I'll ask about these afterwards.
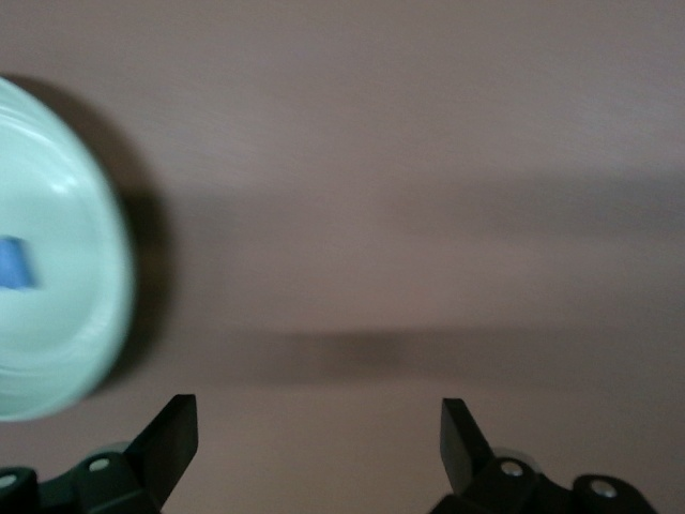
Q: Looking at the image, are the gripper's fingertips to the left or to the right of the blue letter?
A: right
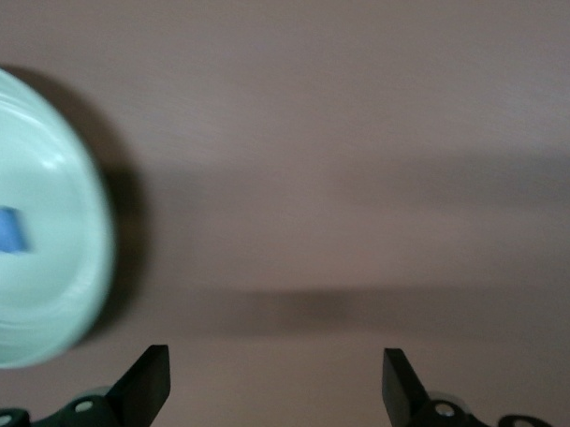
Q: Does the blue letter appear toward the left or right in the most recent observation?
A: left
